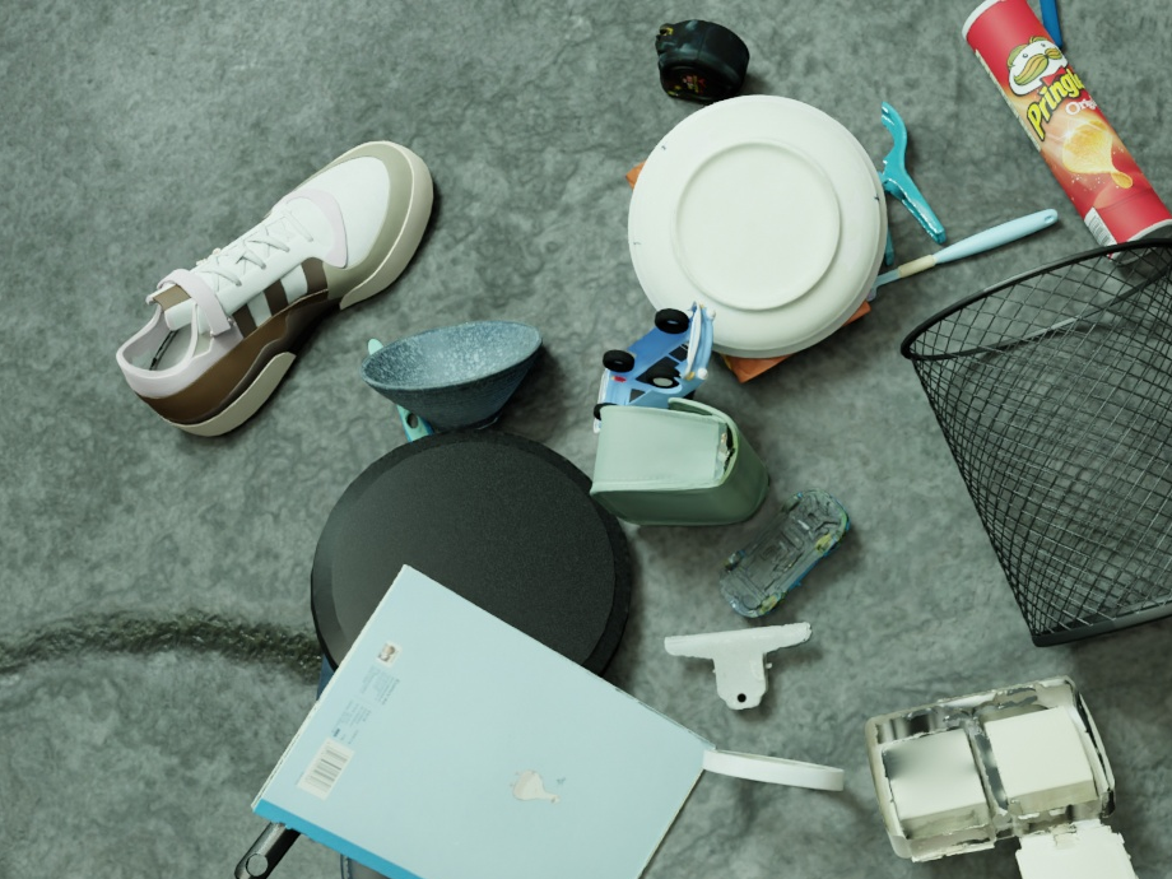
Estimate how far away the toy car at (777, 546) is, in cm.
82.8
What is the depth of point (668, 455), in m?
0.779
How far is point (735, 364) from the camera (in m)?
0.827
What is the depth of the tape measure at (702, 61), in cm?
91.1
